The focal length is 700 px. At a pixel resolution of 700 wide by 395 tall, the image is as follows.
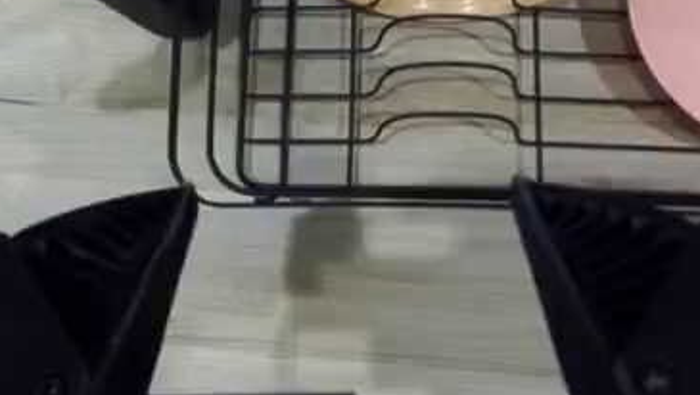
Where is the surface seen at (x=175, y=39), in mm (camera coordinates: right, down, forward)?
(-101, -92, 398)

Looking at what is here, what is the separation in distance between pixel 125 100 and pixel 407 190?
182 mm

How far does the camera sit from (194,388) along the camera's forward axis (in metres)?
0.417

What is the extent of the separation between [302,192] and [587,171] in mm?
170

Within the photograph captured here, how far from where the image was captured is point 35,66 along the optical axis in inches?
17.04

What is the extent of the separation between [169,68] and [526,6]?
8.68 inches

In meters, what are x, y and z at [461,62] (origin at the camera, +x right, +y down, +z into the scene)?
(0.068, -0.084, 0.427)

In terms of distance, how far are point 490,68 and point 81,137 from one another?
255mm

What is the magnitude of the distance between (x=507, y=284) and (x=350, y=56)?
0.546ft

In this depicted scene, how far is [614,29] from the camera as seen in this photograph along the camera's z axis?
425 millimetres

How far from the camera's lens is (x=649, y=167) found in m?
0.419

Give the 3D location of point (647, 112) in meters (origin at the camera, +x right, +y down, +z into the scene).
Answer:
(0.179, -0.052, 0.422)

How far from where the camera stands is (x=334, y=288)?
0.419 meters

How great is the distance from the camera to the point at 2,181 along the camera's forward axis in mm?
428

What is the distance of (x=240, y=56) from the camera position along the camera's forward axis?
430mm

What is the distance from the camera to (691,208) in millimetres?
414

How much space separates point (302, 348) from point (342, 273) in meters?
0.049

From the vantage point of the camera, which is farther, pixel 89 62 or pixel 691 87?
pixel 89 62

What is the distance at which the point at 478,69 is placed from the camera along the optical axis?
1.400 ft
